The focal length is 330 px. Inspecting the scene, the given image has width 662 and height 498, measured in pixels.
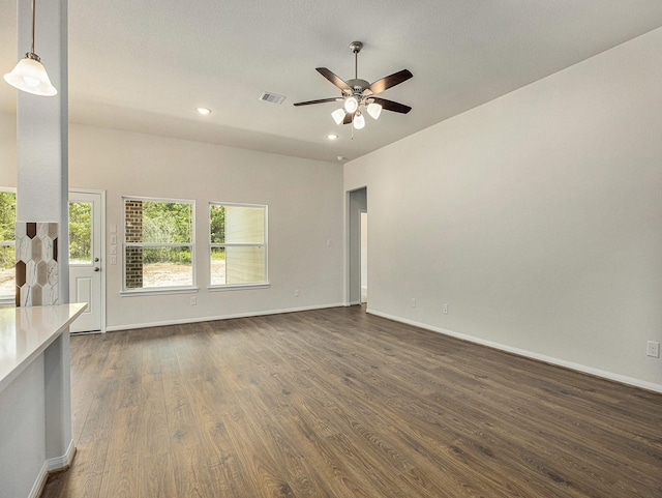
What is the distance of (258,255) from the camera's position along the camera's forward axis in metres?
5.95

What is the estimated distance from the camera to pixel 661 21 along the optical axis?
8.32 ft

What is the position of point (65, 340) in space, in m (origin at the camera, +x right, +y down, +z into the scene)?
(-1.48, 0.51, 1.84)

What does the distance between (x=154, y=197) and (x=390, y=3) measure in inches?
166

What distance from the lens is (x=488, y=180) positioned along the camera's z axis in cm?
396

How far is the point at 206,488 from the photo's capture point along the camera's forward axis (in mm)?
1651

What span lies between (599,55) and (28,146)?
438cm

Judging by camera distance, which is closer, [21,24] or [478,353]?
[21,24]

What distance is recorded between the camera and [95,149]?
15.3 feet

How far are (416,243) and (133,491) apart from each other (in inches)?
168

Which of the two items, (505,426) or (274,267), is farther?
(274,267)

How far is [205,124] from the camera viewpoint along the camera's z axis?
4594mm

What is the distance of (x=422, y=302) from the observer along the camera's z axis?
193 inches

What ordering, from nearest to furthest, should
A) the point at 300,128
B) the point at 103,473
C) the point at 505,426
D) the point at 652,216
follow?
the point at 103,473 → the point at 505,426 → the point at 652,216 → the point at 300,128

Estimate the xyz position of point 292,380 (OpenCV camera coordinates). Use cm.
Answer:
(-35, 119, 300)

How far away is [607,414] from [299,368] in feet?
8.09

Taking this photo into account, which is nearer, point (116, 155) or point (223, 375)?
point (223, 375)

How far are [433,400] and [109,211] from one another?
15.9ft

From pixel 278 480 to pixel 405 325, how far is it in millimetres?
3654

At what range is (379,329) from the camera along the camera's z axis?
4.82 meters

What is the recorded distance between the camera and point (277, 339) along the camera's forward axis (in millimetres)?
4359

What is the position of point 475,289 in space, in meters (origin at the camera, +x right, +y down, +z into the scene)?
(1.80, 0.50, 4.12)

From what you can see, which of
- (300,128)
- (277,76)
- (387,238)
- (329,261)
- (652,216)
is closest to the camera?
(652,216)
